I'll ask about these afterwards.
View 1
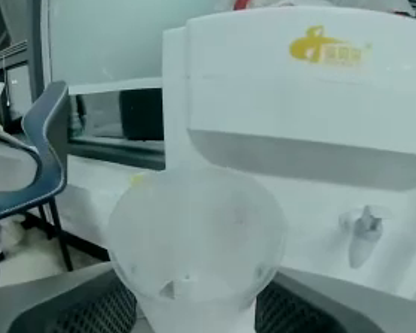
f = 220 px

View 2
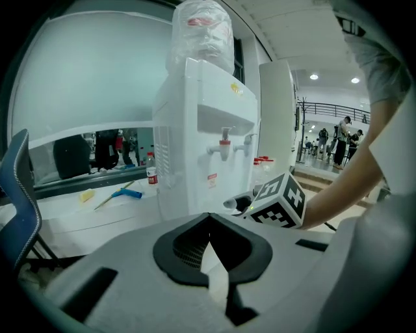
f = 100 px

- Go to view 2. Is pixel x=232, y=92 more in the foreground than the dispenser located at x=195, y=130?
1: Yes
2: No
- 2
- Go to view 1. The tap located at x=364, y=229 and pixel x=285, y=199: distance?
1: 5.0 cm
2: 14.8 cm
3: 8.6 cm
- 3
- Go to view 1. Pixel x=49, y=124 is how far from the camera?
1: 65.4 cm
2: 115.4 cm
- 1
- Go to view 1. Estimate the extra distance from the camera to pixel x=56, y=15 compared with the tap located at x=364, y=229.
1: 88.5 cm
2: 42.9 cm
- 1
